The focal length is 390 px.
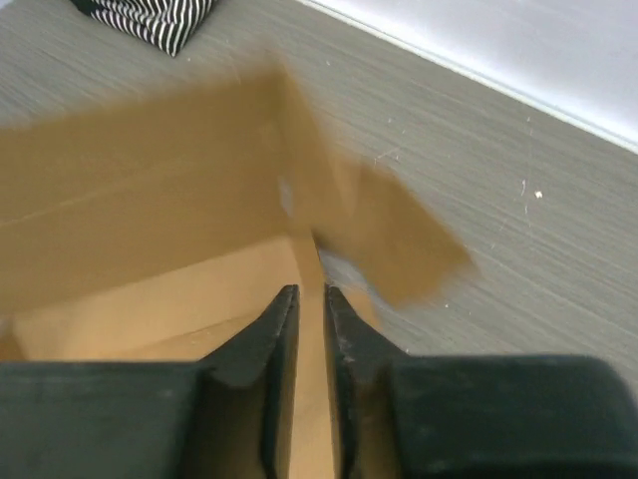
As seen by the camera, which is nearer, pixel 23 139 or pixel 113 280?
pixel 113 280

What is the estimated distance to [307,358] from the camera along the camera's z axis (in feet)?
1.17

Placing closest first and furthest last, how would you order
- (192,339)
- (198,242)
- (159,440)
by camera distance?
(159,440) → (192,339) → (198,242)

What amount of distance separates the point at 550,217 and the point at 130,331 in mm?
435

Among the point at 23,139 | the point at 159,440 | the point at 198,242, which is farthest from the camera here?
the point at 23,139

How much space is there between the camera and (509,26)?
1.376 ft

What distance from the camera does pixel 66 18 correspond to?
509 mm

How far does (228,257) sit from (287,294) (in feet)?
0.89

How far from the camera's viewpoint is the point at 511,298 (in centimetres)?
37.4

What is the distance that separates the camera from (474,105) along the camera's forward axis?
1.489 feet

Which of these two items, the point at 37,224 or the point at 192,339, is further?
the point at 37,224

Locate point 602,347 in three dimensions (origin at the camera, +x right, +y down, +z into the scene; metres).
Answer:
(0.267, 0.096, 0.357)

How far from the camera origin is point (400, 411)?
0.04m

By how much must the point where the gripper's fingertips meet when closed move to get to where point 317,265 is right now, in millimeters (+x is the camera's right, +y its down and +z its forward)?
(6, 4, 238)

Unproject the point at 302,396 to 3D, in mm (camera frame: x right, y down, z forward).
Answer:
(-10, 135, 345)

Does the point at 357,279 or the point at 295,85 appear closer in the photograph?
the point at 357,279

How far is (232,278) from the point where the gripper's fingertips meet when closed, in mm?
247

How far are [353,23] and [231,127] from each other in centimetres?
21.5

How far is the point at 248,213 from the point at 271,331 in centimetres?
32.1

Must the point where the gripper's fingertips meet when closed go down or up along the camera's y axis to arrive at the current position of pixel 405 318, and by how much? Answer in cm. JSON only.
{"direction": "down", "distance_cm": 5.2}

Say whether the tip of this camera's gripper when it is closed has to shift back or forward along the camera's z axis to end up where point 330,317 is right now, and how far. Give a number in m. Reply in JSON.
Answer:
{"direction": "back", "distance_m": 0.039}

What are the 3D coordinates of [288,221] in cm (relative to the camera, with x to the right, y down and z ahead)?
(-2.6, -2.4, 40.5)

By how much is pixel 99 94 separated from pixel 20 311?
0.862 ft

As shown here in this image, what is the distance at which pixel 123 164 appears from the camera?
43.1cm

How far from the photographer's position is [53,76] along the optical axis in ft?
1.56

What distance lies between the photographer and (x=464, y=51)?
1.530 feet

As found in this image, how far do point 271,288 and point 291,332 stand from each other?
0.27 m
